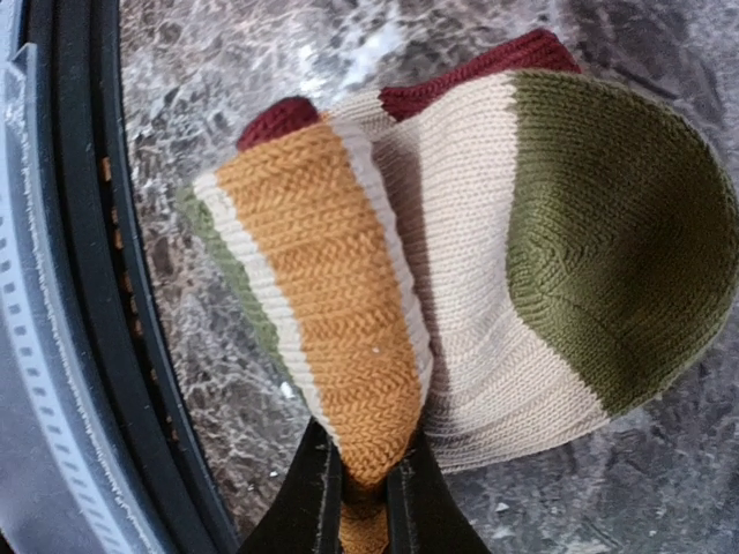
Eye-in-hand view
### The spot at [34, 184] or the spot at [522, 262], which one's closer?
the spot at [522, 262]

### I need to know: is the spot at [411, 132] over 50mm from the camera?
yep

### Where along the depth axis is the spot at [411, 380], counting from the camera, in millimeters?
roughly 62mm

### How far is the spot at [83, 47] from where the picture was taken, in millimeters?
roughly 107mm

